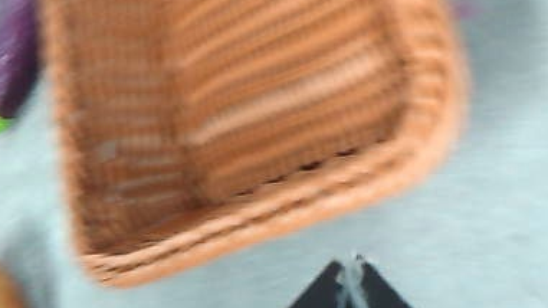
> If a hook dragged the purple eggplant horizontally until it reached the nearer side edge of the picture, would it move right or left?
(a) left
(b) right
a
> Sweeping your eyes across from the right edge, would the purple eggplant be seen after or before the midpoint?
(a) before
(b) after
b
